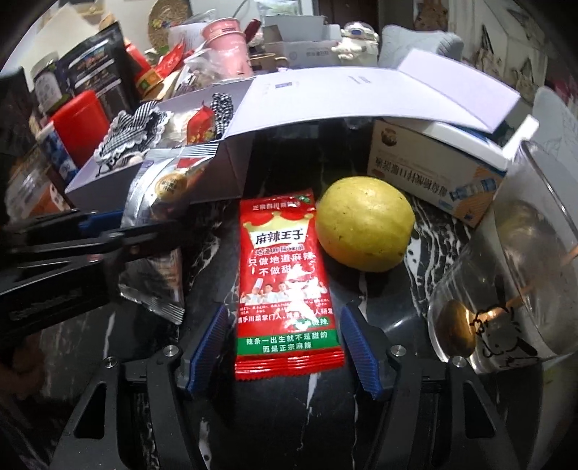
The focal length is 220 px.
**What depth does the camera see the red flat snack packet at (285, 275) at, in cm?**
13.2 cm

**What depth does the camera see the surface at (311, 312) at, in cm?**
11.7 cm

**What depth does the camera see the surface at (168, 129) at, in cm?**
24.6 cm

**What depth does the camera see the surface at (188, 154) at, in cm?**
13.6 cm

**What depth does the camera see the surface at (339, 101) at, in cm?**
14.5 cm

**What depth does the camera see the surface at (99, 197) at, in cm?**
17.4 cm

